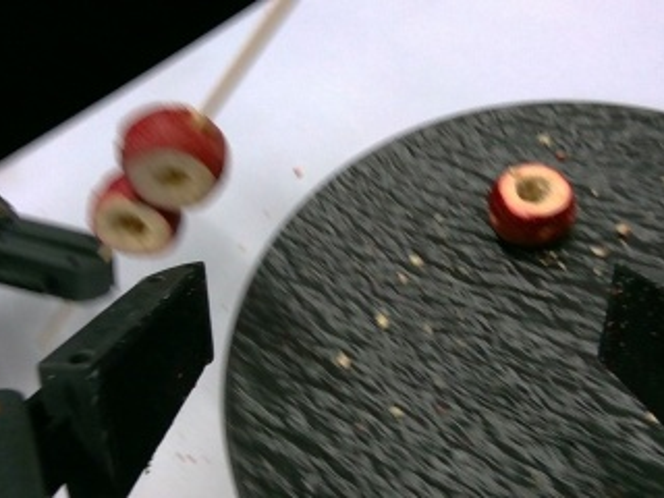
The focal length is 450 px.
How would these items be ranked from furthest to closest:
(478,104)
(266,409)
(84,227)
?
1. (84,227)
2. (478,104)
3. (266,409)

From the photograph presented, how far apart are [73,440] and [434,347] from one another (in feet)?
0.391

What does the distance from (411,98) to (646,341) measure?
0.722 feet

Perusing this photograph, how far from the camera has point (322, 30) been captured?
374 millimetres

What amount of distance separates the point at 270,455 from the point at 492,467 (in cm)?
6.9

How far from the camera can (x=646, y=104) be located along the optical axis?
0.202 m

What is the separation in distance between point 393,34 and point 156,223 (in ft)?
0.832

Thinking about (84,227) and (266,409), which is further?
(84,227)

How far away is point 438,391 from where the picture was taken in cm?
14.8

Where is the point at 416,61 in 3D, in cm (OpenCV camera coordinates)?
(5.6, -12.5, 29.5)

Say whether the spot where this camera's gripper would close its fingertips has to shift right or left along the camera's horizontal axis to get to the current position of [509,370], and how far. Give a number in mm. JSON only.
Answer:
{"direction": "right", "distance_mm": 41}

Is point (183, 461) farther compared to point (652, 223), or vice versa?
point (183, 461)

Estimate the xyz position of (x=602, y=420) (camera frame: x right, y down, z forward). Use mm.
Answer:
(79, 50, 125)

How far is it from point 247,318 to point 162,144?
0.077 metres

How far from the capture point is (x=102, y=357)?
0.064 m

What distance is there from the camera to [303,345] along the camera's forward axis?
172mm

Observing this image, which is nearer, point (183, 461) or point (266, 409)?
point (266, 409)

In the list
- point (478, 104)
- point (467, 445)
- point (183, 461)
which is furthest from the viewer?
point (478, 104)

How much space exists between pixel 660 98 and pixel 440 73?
122 mm

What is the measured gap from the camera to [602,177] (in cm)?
17.0

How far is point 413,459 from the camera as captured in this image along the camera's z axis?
13.7cm

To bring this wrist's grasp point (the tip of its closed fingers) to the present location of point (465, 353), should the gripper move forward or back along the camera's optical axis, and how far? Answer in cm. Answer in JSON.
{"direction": "forward", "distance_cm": 4.2}

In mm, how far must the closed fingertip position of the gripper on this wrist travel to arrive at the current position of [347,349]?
65

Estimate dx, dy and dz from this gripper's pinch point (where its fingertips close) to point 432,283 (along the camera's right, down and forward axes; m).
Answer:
(0.022, 0.007, 0.063)

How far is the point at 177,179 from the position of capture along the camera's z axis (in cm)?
13.9

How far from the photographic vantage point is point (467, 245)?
7.04 inches

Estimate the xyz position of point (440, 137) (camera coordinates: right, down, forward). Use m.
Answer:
(0.051, -0.052, 0.207)
